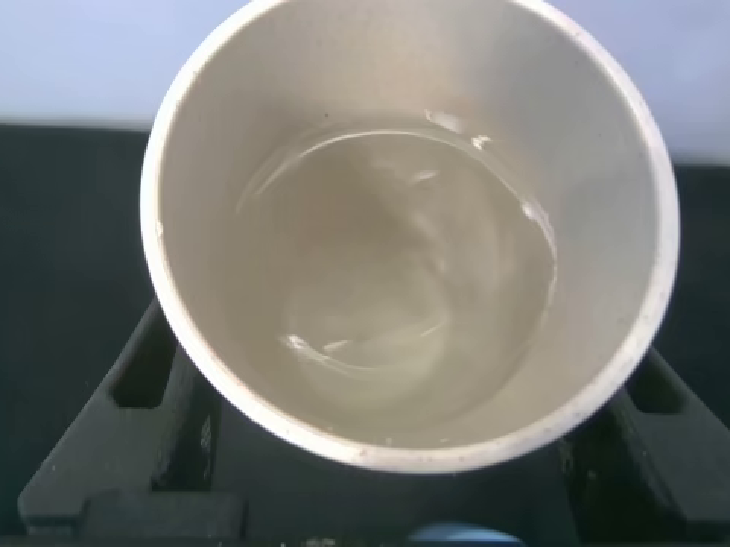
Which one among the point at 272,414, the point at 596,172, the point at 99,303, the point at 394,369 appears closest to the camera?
the point at 272,414

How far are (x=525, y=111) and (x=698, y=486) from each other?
7.4cm

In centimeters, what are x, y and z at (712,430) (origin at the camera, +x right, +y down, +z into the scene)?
(5.3, 2.4, 7.6)

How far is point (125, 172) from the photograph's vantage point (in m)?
0.374

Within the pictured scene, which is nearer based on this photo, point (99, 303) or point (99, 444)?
point (99, 444)

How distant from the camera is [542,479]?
327mm

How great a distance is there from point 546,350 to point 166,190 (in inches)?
2.90

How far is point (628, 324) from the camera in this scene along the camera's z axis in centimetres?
7.6

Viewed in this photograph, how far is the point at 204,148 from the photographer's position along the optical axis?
92 millimetres

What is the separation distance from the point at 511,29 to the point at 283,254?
70mm

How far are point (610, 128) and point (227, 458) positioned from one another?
30.0cm

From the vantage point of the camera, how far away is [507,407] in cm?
8.2

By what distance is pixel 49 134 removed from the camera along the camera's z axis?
1.252ft

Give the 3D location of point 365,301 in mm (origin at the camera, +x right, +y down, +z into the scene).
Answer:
(0, 7, 129)

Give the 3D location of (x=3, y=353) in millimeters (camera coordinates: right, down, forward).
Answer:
(-246, 54, 323)

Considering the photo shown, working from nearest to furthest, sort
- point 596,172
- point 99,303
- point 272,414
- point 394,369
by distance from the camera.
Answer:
point 272,414 < point 596,172 < point 394,369 < point 99,303

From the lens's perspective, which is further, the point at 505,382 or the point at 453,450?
the point at 505,382

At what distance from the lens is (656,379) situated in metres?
0.085

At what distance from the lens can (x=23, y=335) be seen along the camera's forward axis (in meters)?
0.328

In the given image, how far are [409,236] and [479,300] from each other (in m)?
0.025

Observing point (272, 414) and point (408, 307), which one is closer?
point (272, 414)

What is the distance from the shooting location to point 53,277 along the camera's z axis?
344mm

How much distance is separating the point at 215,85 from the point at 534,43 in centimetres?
6.0
